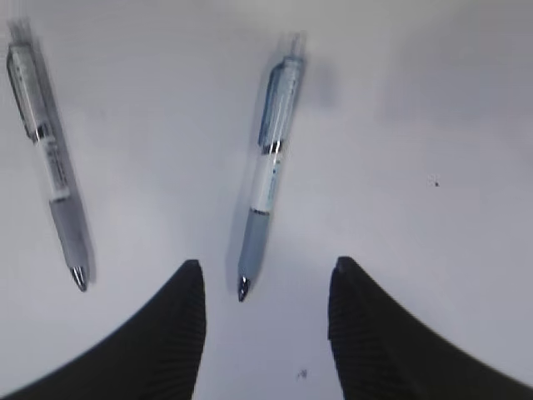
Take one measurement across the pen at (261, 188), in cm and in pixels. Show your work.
Real size ≈ 15.1 cm
Edge pixels: (238, 298), (294, 36)
Apparent size = √((294 - 238)² + (298 - 36)²) = 268 px
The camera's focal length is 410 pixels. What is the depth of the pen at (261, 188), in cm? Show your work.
Distance from the camera = focal length × real size / apparent size = 410 × 15.1 / 268 = 23.1 cm
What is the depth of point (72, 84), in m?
0.230
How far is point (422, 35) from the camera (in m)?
0.220
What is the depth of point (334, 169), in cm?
23.4
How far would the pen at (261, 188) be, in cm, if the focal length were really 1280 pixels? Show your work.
Distance from the camera = focal length × real size / apparent size = 1280 × 15.1 / 268 = 72.1 cm
